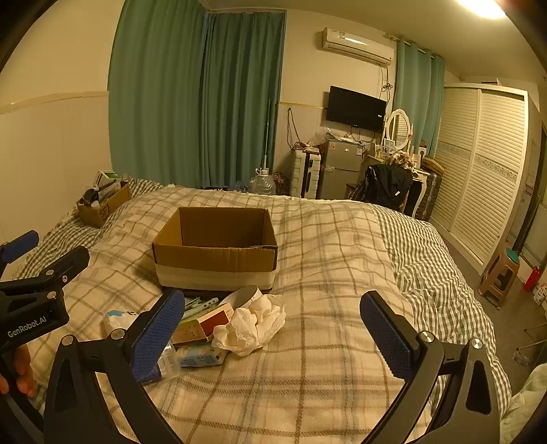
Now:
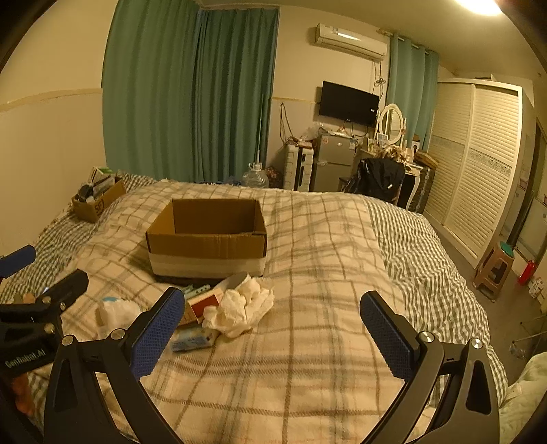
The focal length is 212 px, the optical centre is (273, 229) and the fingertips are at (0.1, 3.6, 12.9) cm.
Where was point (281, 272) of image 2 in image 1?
[291, 286]
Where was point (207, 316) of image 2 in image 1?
[217, 335]
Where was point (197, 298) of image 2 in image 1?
[206, 315]
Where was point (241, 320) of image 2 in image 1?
[252, 342]
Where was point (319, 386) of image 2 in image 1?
[330, 407]
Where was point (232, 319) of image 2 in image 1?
[244, 340]
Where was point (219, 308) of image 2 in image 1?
[230, 327]
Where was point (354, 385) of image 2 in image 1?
[365, 405]
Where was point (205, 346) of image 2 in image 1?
[214, 364]
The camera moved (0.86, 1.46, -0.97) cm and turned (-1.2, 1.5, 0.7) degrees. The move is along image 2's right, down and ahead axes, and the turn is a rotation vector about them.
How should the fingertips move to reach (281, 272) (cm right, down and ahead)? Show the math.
Same point in image 1: (291, 286)
Lens distortion: small
Corrected for the turn = (291, 286) rotated by (1.2, -1.5, -0.7) degrees = (286, 281)
Parallax in y = 281 - 272 = 9 px, too small to triangulate
Depth by eye ≈ 36.1 cm
Right of the camera ≈ 1.5 cm
Down from the camera ≈ 7.4 cm
From the fingertips = (right, down, depth) - fingertips = (1.5, 7.4, 36.1) - (0.1, 3.6, 12.9) = (1.4, 3.8, 23.2) cm
Between the fingers? no
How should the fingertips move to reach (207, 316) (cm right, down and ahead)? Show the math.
Same point in image 1: (217, 335)
Lens distortion: too large to triangulate
Depth by eye ≈ 20.8 cm
Right of the camera ≈ -7.1 cm
Down from the camera ≈ 9.4 cm
From the fingertips = (right, down, depth) - fingertips = (-7.1, 9.4, 20.8) - (0.1, 3.6, 12.9) = (-7.2, 5.8, 7.9) cm
Between the fingers? no
